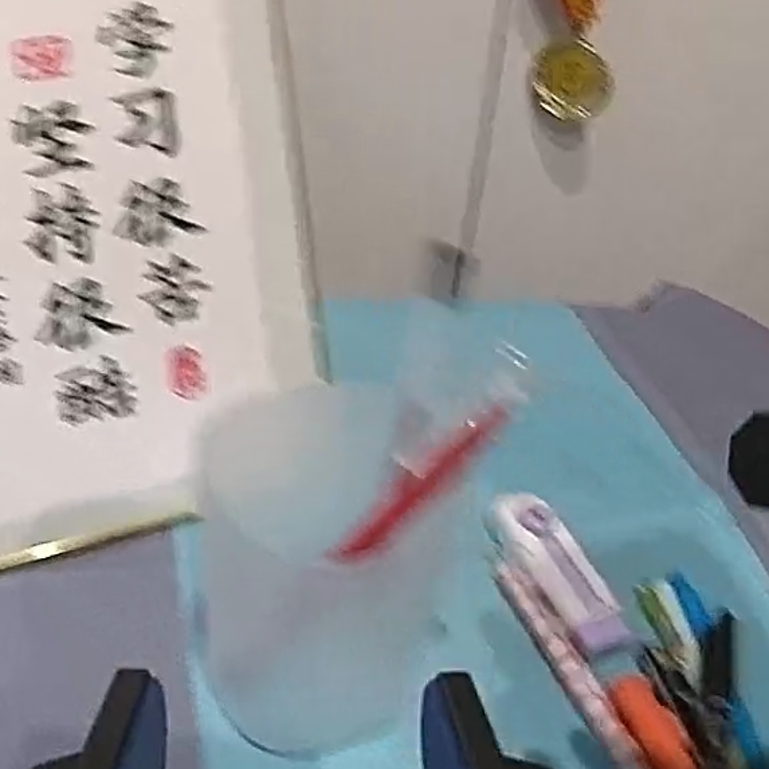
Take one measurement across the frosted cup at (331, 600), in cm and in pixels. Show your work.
True size ≈ 11.3 cm
Endpoints: (328, 385), (334, 747)
Apparent size = sqrt((334 - 328)^2 + (747 - 385)^2) = 362 px
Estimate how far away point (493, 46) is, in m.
0.55
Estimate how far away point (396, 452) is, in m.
0.23
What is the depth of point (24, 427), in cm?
29.3
